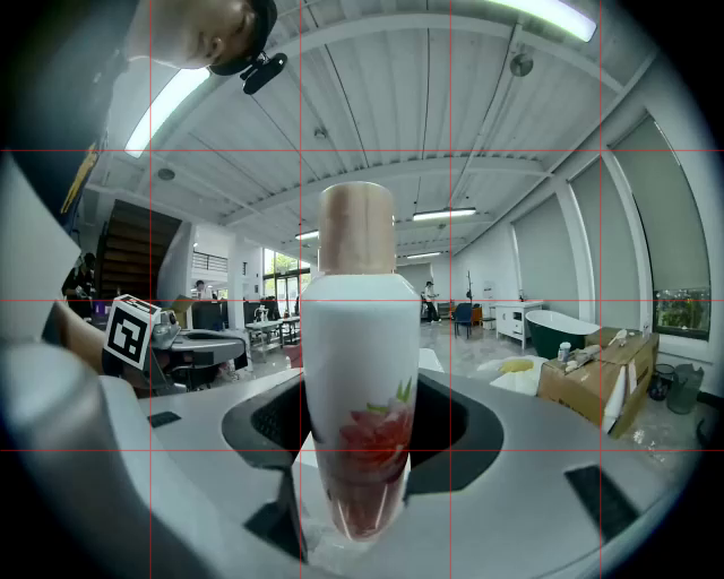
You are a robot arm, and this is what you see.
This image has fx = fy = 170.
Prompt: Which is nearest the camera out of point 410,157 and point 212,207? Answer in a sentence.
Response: The nearer one is point 410,157.

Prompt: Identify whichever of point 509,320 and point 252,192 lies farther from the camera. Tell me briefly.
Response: Farther: point 509,320

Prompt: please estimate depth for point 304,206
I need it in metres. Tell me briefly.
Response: Roughly 2.76 m from the viewpoint.

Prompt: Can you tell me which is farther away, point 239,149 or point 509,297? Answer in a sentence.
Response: Point 509,297 is the more distant one.

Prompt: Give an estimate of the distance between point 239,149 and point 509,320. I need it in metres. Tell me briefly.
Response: About 5.00 m apart.

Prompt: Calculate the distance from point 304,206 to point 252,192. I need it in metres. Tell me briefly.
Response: Best guess: 0.90 m.

